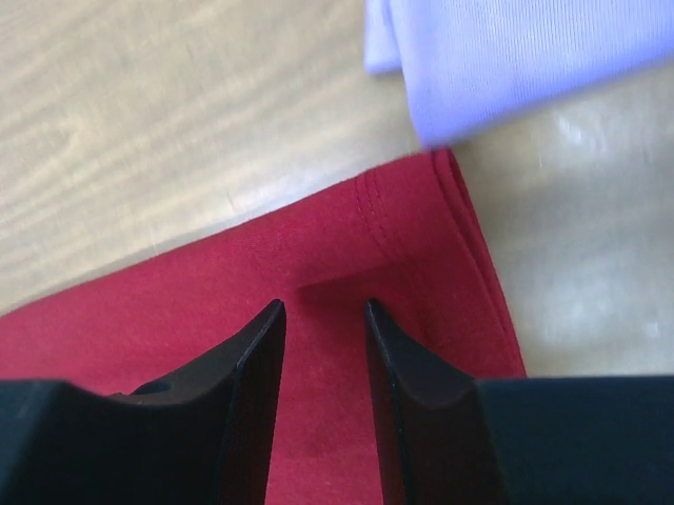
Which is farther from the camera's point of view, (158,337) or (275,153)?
(158,337)

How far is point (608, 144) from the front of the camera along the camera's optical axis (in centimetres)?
11.8

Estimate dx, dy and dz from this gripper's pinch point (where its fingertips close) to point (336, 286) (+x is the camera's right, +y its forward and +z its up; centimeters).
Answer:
(0.5, 0.4, 0.8)

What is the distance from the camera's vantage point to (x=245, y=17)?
14.7cm

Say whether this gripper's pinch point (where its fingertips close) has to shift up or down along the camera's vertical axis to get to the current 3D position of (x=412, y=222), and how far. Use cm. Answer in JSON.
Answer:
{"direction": "up", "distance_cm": 3.0}

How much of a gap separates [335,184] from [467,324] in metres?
0.066

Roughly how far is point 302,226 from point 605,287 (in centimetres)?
10.0

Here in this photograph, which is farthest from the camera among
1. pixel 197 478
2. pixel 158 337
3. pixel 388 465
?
pixel 158 337

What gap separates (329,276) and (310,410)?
2.43 inches

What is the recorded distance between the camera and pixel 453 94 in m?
0.110

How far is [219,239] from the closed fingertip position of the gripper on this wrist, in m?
0.052

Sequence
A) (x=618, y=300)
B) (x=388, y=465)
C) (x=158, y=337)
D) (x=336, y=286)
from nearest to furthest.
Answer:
(x=388, y=465) < (x=618, y=300) < (x=336, y=286) < (x=158, y=337)

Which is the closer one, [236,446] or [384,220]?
[236,446]

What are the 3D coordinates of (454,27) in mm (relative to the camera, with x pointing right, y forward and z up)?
(29, 105, 58)

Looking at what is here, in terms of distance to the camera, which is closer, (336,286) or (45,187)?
(336,286)

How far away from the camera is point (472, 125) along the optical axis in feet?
0.370

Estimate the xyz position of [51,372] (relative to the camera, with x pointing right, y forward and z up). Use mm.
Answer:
(-144, 203, -59)

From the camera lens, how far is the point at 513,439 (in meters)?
0.032

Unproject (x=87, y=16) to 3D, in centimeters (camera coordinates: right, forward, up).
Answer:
(-10.5, 17.0, 10.0)

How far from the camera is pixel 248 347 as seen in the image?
0.100 metres

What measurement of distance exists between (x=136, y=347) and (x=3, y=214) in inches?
4.26

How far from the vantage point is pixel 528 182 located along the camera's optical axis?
0.416 ft

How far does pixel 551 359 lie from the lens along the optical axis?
5.32 inches

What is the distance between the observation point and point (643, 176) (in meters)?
0.116

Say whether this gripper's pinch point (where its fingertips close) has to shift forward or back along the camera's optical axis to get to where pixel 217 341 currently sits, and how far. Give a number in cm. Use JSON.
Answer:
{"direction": "forward", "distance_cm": 2.7}

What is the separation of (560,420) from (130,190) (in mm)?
190

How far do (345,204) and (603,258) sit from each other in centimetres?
8.2
